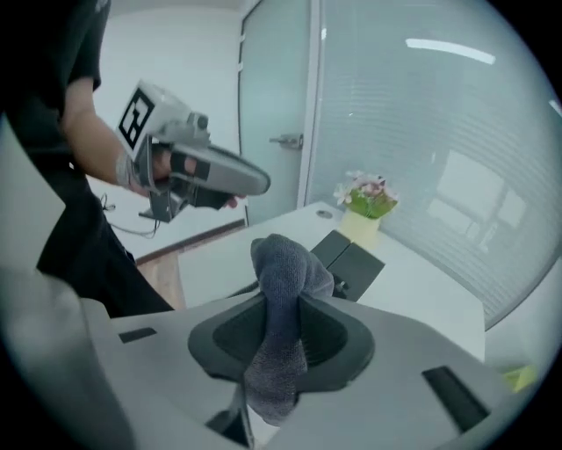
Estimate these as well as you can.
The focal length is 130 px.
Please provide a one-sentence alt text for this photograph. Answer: A gripper holds a bunched cloth above a white table while a person holds another handheld device nearby.
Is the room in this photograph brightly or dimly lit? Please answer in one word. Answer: Brightly
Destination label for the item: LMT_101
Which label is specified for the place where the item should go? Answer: LMT_101
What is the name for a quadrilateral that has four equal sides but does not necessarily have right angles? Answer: Such a quadrilateral is called a rhombus.
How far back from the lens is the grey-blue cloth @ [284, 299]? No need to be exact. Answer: 9 centimetres
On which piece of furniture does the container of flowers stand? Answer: On the white table
